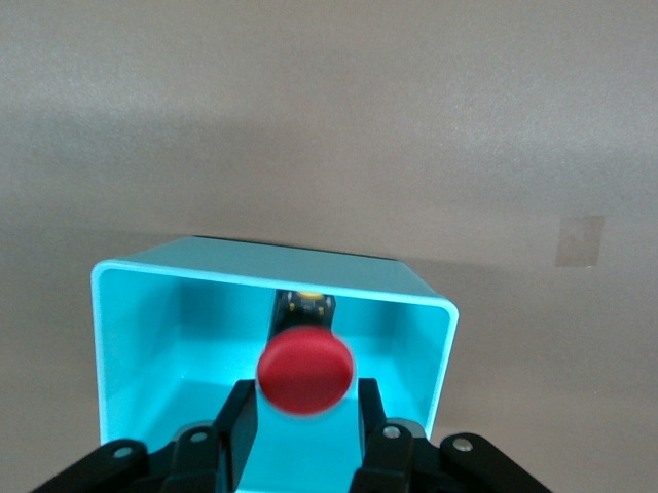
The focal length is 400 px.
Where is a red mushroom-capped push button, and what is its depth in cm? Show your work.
Position in the image: (305, 371)
Endpoints: (263, 350), (352, 359)
Size in pixels = sqrt((352 - 263)^2 + (359 - 350)^2) = 89 px
Physical size: about 3.3 cm
Depth = focal length * physical size / size in pixels = 400 * 3.3 / 89 = 14.8 cm
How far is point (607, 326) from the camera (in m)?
0.235
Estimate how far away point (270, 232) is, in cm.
22.0
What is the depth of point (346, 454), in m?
0.211
